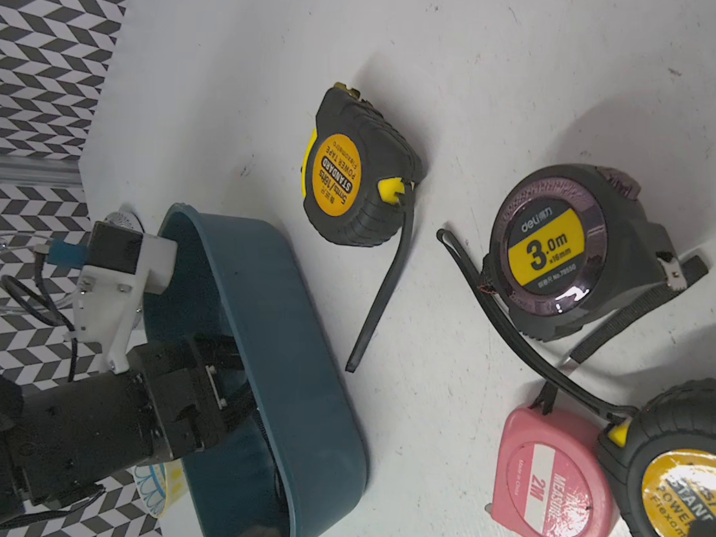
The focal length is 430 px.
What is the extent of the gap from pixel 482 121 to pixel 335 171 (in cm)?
8.3

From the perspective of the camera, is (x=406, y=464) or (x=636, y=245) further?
(x=406, y=464)

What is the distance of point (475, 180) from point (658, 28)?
0.306ft

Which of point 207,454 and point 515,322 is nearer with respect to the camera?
point 515,322

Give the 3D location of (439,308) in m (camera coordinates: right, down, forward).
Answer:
(0.047, 0.021, 0.235)

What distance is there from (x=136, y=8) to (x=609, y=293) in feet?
1.920

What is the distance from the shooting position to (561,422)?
0.563ft

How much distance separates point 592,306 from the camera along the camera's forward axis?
0.438 feet

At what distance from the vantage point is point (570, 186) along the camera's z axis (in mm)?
139

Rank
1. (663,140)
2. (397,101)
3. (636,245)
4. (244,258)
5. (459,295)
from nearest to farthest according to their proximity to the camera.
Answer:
(636,245), (663,140), (459,295), (397,101), (244,258)

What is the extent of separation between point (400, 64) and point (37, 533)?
0.774m

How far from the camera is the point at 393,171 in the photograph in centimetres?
22.2

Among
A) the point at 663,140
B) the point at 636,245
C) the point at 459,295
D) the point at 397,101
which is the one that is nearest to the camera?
the point at 636,245

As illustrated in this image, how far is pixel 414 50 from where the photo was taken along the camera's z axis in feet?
0.765

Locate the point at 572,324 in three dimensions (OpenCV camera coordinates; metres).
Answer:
(0.078, 0.019, 0.146)

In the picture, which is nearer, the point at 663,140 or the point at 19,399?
the point at 663,140

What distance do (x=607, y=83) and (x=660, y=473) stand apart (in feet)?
0.445

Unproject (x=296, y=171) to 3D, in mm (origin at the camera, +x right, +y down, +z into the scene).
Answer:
(-39, -64, 326)

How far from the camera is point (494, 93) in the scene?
198mm

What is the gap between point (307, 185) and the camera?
0.258m

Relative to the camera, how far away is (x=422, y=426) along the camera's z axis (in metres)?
0.254

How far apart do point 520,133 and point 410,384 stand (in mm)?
148

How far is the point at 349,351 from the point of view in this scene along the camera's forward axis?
30.1 centimetres
